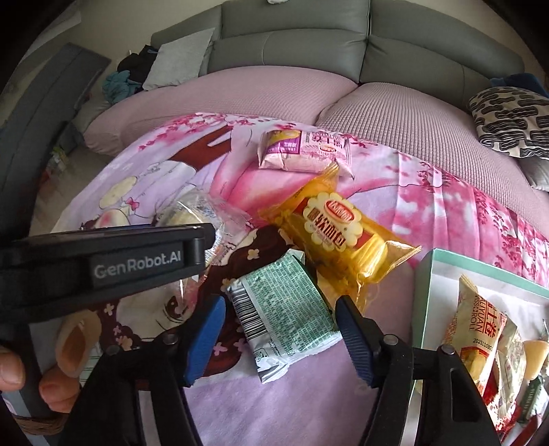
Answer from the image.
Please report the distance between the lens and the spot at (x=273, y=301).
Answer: 12.0 cm
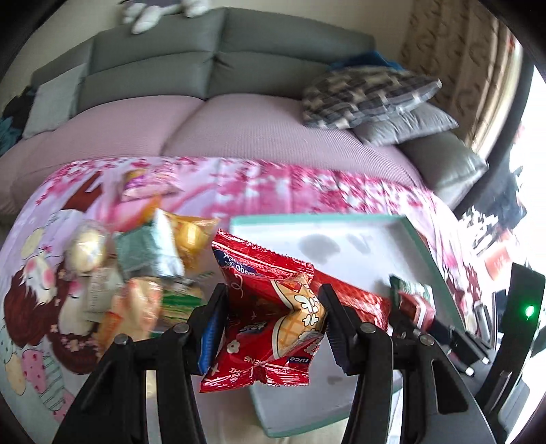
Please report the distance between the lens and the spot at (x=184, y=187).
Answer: 30.6 cm
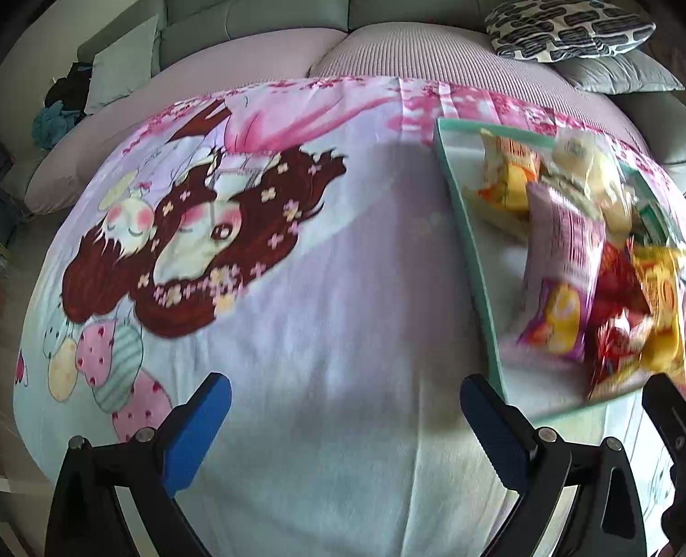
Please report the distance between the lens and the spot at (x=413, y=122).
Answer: 24.7 cm
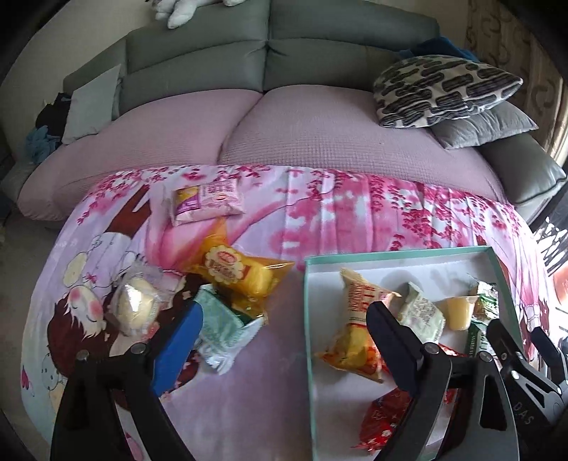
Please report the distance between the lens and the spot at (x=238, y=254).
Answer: 19.8 cm
